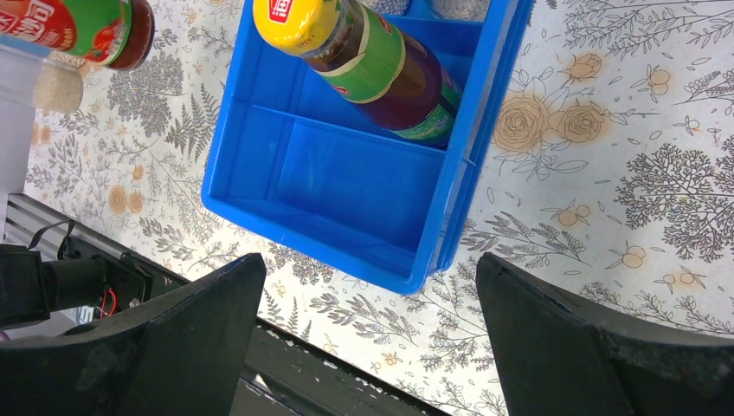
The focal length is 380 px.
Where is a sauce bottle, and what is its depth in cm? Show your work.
Position in the image: (381, 68)
Edges: (336, 90), (388, 22)
Apparent span = √((388 - 336)² + (90 - 22)²) = 86 px
Real span ≈ 3.8 cm
Depth = focal length · real span / apparent span = 380 · 3.8 / 86 = 16.8 cm
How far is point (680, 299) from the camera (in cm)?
23.5
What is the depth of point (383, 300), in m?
0.33
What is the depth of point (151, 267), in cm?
46.4
